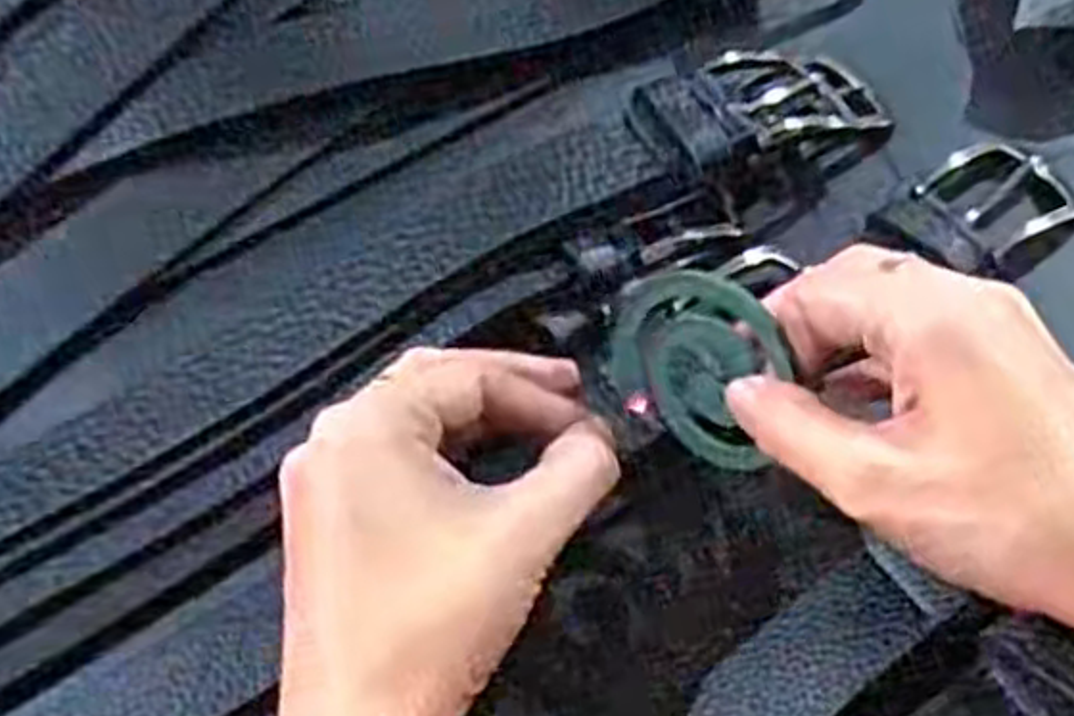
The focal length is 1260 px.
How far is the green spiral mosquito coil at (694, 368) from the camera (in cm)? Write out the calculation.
Opposite edges: (716, 272), (716, 468)
True size ≈ 5.6 cm
Size in the image = 468 − 272 = 196 px
Distance from the camera = focal length × true size ÷ size in the image = 1260 × 5.6 ÷ 196 = 36.0 cm
